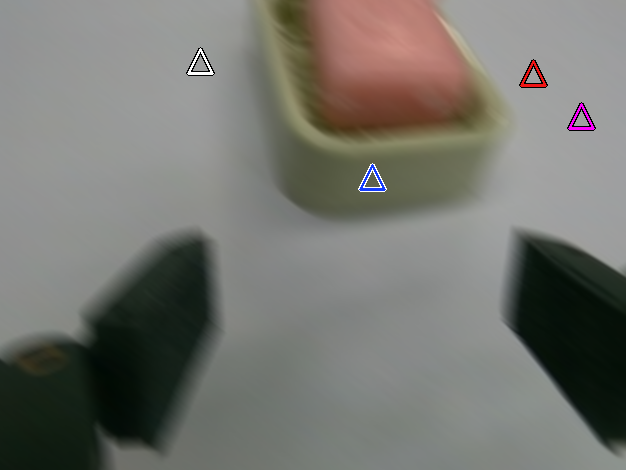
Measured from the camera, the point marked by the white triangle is 21.1 cm away.
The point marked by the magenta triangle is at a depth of 21.2 cm.
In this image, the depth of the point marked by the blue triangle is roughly 15.2 cm.
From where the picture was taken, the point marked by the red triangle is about 22.8 cm away.
